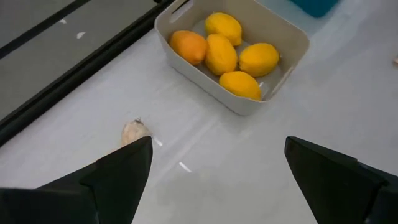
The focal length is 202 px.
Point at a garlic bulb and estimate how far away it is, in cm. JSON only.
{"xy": [135, 132], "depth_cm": 27.7}
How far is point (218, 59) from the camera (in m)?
0.310
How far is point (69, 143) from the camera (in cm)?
30.1
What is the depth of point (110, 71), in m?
0.342
